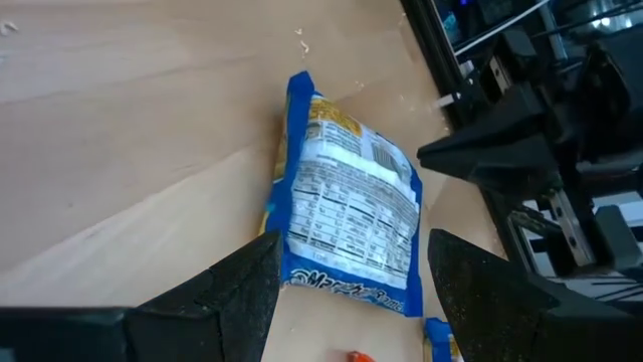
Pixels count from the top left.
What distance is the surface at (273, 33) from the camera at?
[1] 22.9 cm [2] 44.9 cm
[1] 22.9 cm
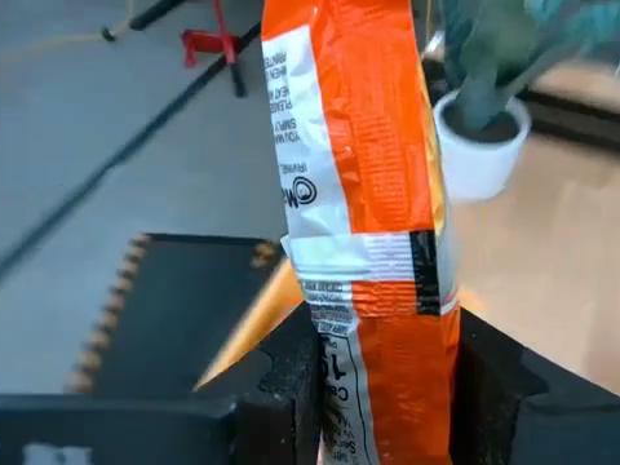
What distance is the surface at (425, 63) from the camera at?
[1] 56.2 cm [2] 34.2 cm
[1] 56.2 cm
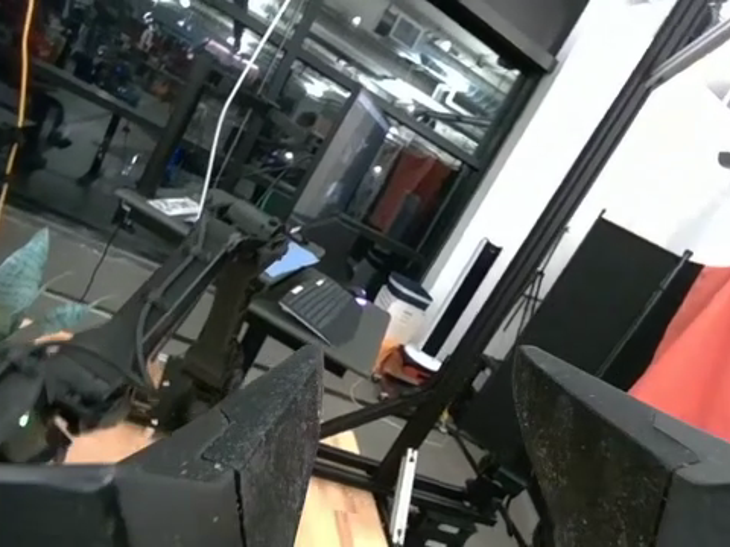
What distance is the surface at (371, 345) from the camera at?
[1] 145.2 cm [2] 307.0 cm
[1] 145.2 cm
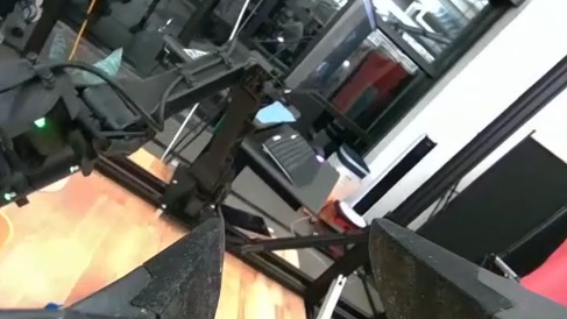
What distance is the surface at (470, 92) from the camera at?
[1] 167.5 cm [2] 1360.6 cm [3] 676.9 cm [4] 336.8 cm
[4] 336.8 cm
